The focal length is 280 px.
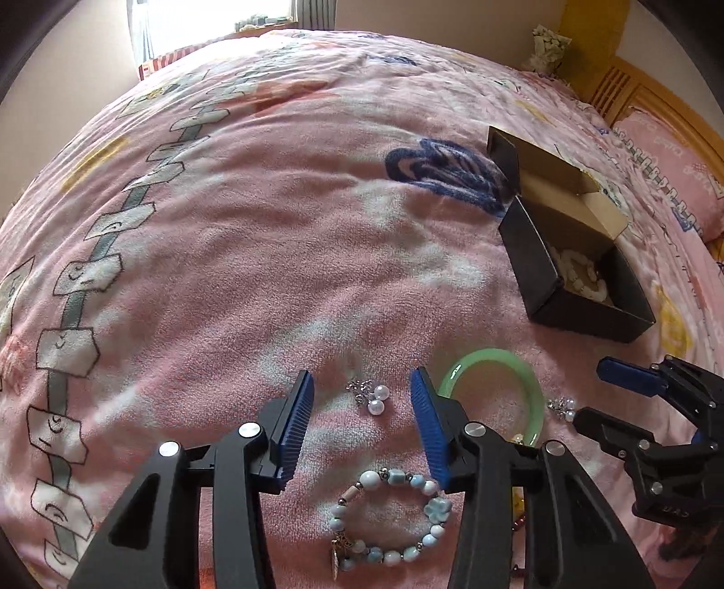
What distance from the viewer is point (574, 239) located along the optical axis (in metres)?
0.20

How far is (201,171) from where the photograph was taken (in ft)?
0.66

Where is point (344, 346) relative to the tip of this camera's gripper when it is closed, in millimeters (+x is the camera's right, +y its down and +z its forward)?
(-8, -16, 16)

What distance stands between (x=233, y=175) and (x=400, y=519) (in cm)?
26.8

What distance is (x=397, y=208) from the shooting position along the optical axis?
19.9cm

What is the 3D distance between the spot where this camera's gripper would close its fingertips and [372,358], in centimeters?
2.0

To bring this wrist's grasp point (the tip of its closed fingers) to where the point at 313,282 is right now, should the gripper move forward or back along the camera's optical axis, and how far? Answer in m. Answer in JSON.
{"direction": "forward", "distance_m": 0.033}

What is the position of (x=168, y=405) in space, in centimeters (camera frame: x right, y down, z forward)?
(-10.2, 5.0, 11.6)

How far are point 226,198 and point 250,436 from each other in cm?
18.4

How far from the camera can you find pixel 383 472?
118 millimetres

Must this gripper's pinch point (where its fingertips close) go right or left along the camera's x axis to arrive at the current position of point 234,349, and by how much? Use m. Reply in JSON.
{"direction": "left", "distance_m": 0.067}

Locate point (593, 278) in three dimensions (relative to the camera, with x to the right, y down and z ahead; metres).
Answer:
(0.233, -0.033, 0.204)

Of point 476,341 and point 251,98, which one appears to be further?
point 251,98

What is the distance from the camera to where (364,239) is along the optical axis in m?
0.18

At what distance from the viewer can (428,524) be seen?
0.350 feet

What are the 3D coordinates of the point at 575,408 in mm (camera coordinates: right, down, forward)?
(148, 67, 140)

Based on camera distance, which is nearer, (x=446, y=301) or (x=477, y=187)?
(x=446, y=301)

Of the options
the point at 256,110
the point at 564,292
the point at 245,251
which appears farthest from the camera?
the point at 256,110

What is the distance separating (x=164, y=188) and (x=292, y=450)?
0.24m

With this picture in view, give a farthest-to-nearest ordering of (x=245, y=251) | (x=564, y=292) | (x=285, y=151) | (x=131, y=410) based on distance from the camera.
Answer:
(x=285, y=151)
(x=245, y=251)
(x=564, y=292)
(x=131, y=410)

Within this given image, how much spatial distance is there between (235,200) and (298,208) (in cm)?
5.1

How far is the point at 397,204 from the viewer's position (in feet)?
0.66

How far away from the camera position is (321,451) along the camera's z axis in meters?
0.12

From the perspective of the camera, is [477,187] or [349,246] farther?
[477,187]

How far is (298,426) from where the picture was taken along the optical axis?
3.46 inches

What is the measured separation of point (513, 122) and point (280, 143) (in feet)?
1.30

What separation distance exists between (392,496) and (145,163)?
371 millimetres
